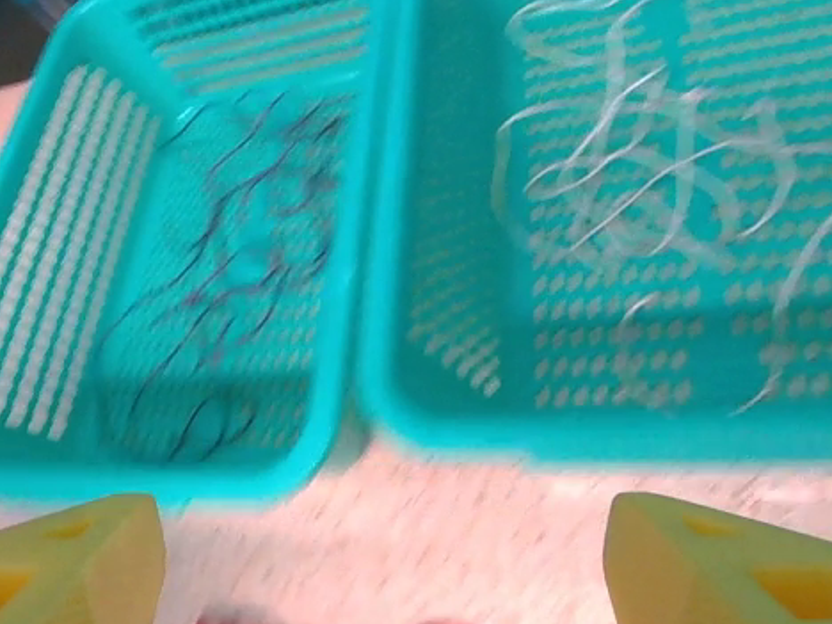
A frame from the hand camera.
Euclidean distance, fingertips → the basket located at column 104, row 352 in centimetres?
Answer: 40.5
